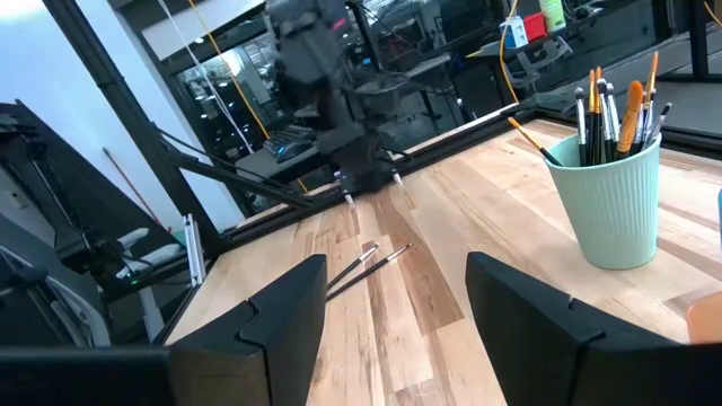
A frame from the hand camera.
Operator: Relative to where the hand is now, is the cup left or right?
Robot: From what I can see, right.
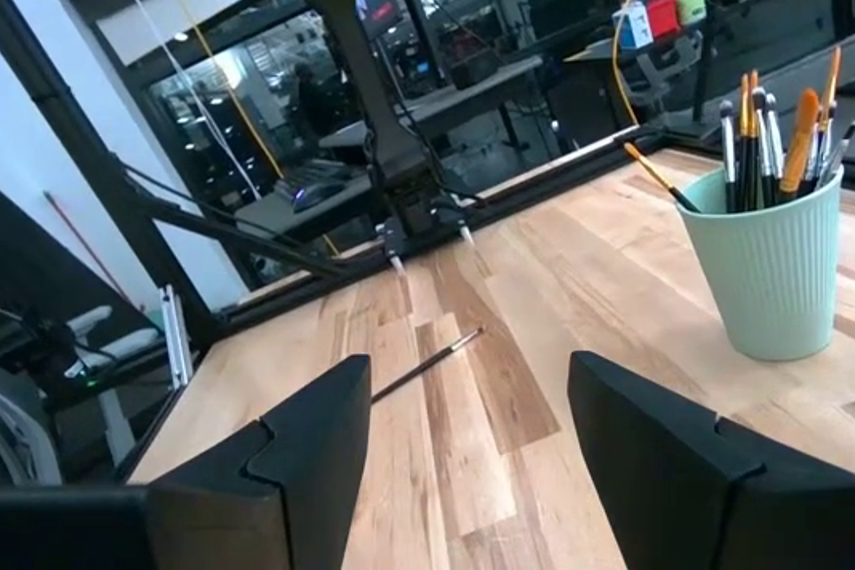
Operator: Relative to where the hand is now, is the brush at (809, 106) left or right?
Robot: From what I can see, right.
